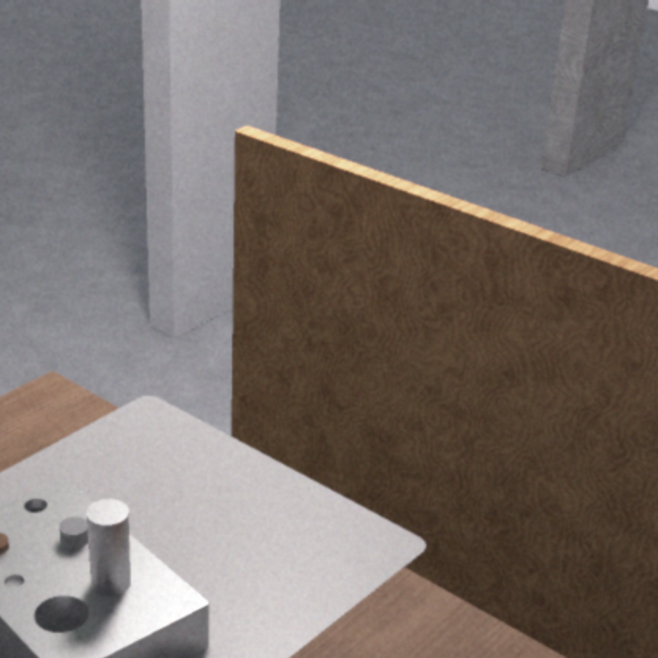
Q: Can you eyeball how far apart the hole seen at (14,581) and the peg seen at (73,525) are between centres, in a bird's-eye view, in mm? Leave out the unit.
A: 64
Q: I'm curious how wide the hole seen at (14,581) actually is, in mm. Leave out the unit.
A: 15
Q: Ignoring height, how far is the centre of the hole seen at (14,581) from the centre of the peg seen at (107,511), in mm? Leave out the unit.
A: 73
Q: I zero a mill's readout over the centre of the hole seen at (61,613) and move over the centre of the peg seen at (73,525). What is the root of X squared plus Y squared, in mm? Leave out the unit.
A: 85
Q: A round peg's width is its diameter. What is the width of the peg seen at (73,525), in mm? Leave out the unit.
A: 23
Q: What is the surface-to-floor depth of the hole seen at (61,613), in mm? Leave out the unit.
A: 23
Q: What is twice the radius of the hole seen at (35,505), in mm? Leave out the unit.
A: 19
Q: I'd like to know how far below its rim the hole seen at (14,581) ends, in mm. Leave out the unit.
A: 4
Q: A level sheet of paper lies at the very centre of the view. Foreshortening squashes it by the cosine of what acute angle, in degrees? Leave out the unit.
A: 60
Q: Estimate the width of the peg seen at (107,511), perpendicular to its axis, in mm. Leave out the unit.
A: 30
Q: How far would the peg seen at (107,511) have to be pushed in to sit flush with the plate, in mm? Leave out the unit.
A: 68
